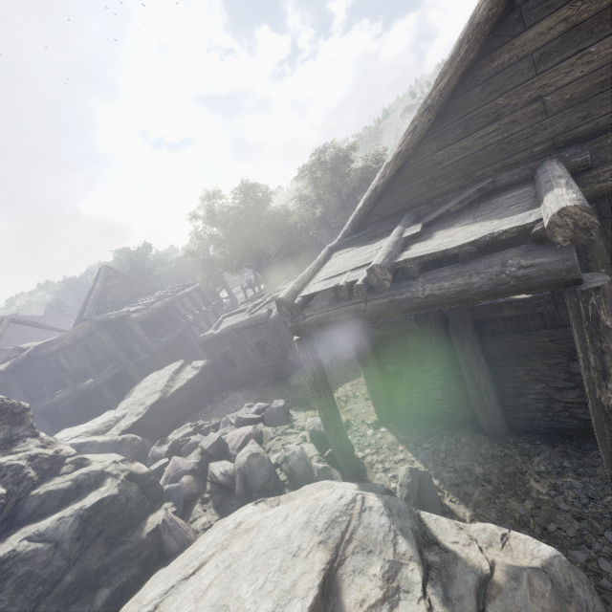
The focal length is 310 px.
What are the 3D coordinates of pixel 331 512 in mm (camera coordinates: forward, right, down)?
(4242, 351, 2857)

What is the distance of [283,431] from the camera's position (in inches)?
340

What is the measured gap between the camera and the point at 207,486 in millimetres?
7492

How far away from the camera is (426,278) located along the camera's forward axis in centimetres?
438

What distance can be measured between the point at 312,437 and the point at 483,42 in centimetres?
850

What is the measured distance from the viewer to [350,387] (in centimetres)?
1084

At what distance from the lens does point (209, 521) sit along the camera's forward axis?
6.57 m

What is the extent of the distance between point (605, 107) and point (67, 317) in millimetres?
52231

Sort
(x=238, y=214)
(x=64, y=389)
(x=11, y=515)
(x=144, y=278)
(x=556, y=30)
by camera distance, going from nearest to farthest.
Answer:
(x=556, y=30) → (x=11, y=515) → (x=64, y=389) → (x=238, y=214) → (x=144, y=278)

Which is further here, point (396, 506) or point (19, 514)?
point (19, 514)

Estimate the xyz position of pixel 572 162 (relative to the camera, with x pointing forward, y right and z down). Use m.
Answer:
(4.55, 3.96, -2.14)

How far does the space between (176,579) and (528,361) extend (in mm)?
7060

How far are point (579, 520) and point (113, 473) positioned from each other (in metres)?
8.40

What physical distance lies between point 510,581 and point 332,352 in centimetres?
1091

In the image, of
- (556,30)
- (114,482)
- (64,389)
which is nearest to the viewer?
(556,30)

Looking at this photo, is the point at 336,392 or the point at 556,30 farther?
the point at 336,392

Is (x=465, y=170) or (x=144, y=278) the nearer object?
(x=465, y=170)

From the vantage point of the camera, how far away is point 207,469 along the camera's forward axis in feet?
26.0

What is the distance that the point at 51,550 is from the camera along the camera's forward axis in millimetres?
5000

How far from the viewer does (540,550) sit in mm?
3725

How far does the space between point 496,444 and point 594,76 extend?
6.41 m

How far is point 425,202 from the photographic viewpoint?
608 centimetres

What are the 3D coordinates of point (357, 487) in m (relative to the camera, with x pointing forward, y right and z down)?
(5.50, 0.92, 3.25)
